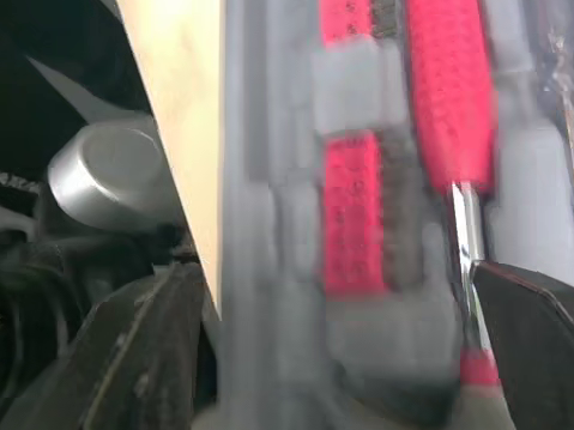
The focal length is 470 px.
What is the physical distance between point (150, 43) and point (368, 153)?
0.14m

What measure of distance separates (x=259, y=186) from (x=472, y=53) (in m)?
0.07

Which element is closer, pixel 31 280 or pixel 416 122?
pixel 416 122

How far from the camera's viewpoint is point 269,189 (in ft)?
0.47

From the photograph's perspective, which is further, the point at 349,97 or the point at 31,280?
the point at 31,280

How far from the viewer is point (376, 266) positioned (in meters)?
0.12

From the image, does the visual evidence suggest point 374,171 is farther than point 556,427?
Yes

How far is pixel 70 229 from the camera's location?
1.300 ft

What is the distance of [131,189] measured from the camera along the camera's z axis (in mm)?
372

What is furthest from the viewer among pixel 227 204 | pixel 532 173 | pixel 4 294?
pixel 4 294

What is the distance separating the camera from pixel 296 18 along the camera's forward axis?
164 mm

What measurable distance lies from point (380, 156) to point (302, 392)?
0.220 feet

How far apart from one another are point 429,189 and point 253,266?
5.4 cm

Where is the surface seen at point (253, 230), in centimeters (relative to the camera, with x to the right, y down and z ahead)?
(-1.0, 0.4, 14.2)

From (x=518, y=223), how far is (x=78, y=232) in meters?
0.35

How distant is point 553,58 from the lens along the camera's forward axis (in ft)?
0.41

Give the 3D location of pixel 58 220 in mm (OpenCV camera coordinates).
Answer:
(-192, 5, 403)

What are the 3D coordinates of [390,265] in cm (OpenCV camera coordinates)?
(2.7, 1.3, 12.0)

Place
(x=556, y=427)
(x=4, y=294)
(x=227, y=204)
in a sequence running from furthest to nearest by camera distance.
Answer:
(x=4, y=294) > (x=227, y=204) > (x=556, y=427)

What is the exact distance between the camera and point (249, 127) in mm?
154

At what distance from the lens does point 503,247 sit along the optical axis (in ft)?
0.38

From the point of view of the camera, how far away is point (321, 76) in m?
0.14
